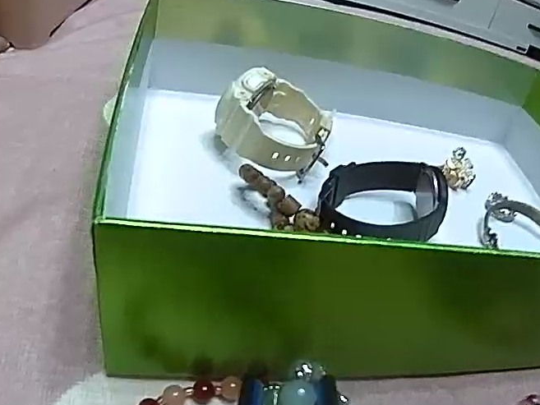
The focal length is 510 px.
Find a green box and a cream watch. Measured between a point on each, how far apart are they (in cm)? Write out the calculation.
Green box: at (186, 298), depth ≈ 14.1 cm
Cream watch: at (255, 94), depth ≈ 25.3 cm
Offset across the image ≈ 9.8 cm
Depth offset = 25.3 - 14.1 = 11.2 cm
Straight-line distance = √(offset across the image² + depth offset²) = √(9.8² + 11.2²) = 14.9 cm
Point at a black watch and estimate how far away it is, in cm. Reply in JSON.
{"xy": [419, 179], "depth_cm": 26.2}
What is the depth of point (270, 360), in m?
0.171
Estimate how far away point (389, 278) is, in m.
0.145
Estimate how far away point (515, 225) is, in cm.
29.1
